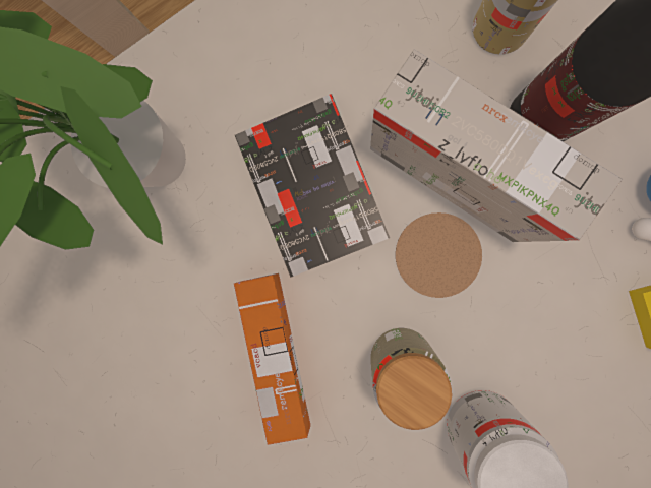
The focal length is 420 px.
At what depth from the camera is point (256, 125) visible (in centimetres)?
50.8

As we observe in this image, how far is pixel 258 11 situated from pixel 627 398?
639 mm

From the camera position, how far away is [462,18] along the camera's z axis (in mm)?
499

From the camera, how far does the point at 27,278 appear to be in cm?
54.5

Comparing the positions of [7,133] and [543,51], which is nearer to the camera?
[7,133]

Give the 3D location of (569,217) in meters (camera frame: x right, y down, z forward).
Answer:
(0.200, -0.022, 0.341)

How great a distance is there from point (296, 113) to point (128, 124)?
0.187 metres

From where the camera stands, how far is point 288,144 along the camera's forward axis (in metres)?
0.505

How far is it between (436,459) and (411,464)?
3.1 centimetres

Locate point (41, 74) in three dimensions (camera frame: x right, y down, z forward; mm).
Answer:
(-176, -105, 257)

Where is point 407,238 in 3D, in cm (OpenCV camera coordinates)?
(9.8, -0.7, 49.9)

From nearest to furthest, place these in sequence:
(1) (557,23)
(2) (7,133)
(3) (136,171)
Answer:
(2) (7,133)
(3) (136,171)
(1) (557,23)

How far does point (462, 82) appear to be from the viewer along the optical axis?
34.9 cm

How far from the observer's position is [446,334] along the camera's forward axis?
1.635 feet

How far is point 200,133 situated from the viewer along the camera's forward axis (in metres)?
0.526

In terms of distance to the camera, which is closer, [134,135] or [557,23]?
[134,135]

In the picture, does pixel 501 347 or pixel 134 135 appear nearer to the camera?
pixel 134 135

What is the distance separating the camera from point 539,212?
13.51 inches

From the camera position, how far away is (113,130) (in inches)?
17.28

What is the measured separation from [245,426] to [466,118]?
43.3cm

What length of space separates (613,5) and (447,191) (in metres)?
0.211

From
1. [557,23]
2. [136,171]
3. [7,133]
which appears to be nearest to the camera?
[7,133]

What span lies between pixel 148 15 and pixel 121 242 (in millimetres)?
1320
